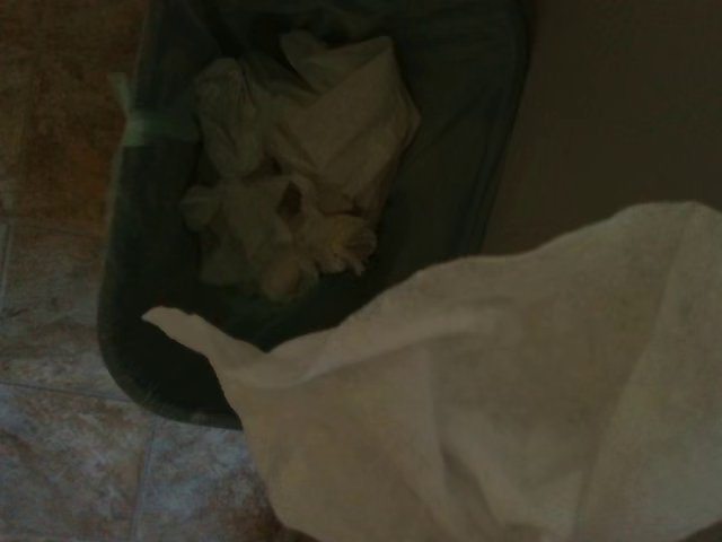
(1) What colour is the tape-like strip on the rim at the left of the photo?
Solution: Pale green
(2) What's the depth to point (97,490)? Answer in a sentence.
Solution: In camera coordinates, point (97,490) has a depth of 0.905 m.
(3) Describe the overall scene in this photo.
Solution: A dark bin stands on a brownish tiled floor, with crumpled pale tissues or paper inside it. A large pale sheet of cloth or paper hangs in the foreground, partly covering the bin. The picture is dim and a little blurry.
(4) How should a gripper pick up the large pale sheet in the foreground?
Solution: Pinch an edge or corner gently
